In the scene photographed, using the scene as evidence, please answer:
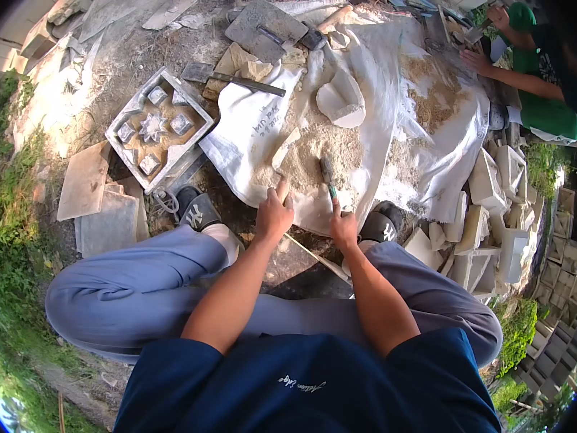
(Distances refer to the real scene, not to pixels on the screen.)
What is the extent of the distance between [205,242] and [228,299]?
0.616ft

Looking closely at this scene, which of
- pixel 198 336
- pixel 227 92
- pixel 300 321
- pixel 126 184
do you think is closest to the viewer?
pixel 198 336

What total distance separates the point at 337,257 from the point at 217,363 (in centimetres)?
49.0

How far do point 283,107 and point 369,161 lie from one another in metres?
0.290

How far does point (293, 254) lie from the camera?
0.511 metres

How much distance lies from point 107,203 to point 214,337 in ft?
1.767

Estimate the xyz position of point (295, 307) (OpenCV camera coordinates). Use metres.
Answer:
(0.016, 0.202, 0.466)

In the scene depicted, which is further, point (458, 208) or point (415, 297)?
point (458, 208)

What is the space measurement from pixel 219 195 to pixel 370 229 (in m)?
0.437

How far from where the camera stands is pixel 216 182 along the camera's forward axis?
594 mm

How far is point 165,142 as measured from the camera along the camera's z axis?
1.503ft

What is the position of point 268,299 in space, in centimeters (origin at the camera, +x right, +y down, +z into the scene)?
(-4.7, 19.2, 49.0)

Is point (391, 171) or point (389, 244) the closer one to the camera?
point (389, 244)

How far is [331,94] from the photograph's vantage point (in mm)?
536

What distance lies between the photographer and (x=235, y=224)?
1.998 ft

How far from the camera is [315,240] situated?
2.061 ft

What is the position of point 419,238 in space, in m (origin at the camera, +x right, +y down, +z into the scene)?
(0.442, 0.069, 0.651)

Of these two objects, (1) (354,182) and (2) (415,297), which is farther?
(1) (354,182)

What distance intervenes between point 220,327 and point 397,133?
0.686 m

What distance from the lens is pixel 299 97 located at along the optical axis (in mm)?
565

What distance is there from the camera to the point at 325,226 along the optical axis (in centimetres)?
61.6

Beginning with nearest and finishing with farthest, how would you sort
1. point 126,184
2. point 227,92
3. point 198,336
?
point 198,336 < point 227,92 < point 126,184

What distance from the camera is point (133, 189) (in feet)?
1.782
